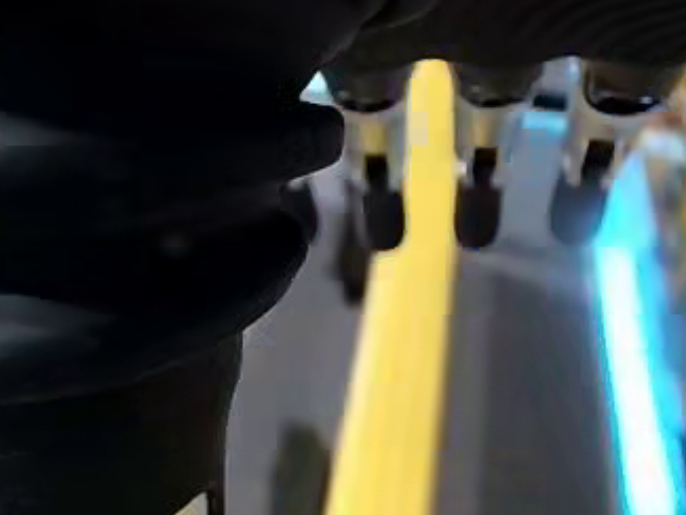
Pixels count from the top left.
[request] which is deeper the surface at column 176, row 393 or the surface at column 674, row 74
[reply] the surface at column 674, row 74
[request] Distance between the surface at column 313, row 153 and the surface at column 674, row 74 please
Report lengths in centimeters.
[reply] 7.0 cm
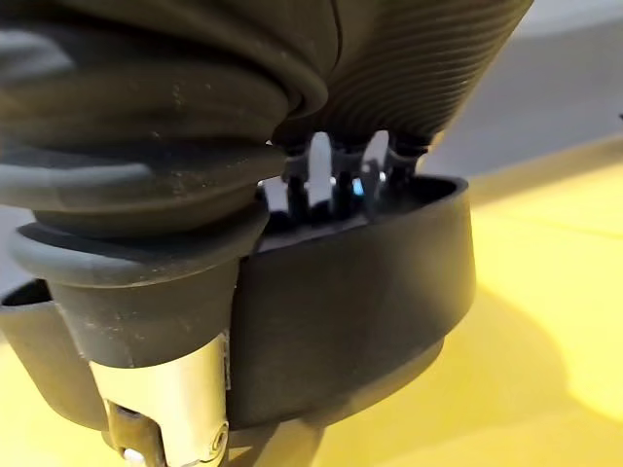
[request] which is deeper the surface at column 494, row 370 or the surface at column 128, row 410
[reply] the surface at column 494, row 370
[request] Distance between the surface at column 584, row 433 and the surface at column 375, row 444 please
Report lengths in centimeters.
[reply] 5.9 cm
